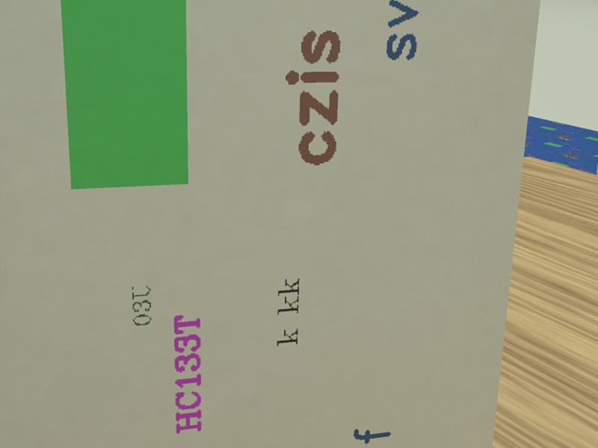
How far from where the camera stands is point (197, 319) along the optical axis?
228 millimetres

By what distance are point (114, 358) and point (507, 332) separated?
0.279 metres

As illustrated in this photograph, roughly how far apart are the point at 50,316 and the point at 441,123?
0.371ft

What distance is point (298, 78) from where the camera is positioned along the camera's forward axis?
0.215 metres

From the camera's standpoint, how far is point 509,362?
1.378 feet

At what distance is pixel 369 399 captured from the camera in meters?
0.250

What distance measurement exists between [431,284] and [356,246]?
0.027 m

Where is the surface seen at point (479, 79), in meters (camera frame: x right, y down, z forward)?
(0.048, -0.038, 0.229)

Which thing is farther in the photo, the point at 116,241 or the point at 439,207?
the point at 439,207

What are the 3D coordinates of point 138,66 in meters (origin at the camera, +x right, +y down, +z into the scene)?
(-0.038, -0.037, 0.204)

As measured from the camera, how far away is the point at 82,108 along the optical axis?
0.203 m

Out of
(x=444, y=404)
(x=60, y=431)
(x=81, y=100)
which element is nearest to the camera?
(x=81, y=100)

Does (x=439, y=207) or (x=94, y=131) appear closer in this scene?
(x=94, y=131)

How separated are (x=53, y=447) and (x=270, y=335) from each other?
64 mm

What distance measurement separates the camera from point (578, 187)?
74.5 centimetres

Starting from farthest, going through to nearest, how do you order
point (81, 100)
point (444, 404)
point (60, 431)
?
point (444, 404) > point (60, 431) > point (81, 100)

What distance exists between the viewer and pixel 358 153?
8.89 inches

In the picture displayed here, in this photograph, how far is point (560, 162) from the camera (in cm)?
444.1

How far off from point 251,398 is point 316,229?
0.168 ft

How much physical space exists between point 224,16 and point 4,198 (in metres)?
0.068

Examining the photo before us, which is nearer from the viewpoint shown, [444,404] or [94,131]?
[94,131]

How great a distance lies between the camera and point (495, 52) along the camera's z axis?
8.97 inches

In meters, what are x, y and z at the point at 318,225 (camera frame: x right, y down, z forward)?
(0.005, 0.001, 0.229)
